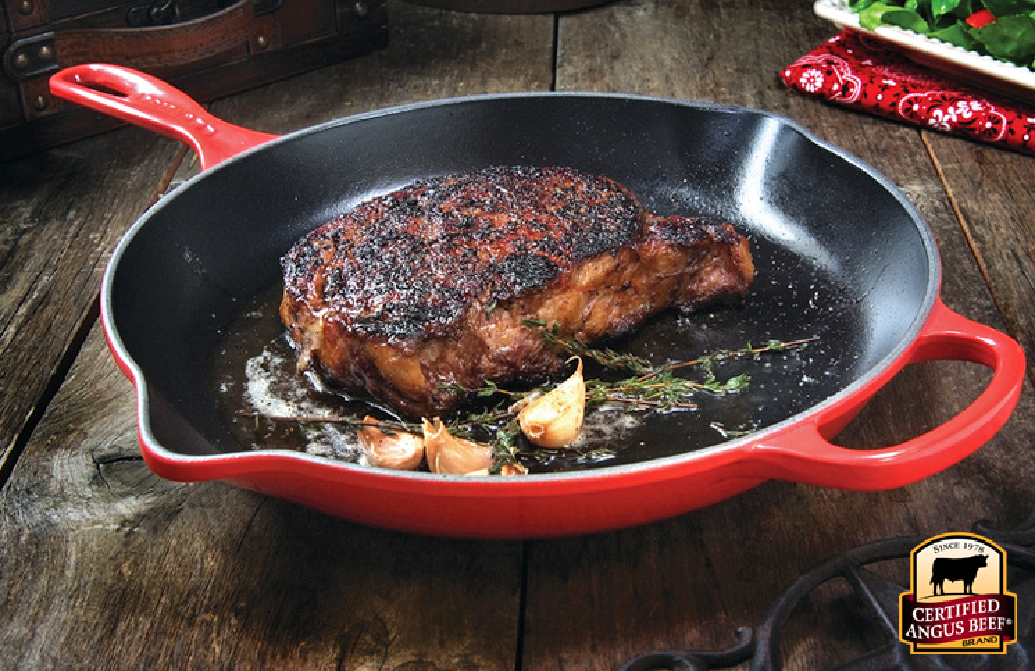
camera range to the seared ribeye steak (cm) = 49.0
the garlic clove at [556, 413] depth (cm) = 46.2
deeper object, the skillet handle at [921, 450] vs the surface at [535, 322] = surface at [535, 322]
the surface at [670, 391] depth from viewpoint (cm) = 48.3
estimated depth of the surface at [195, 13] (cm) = 70.5
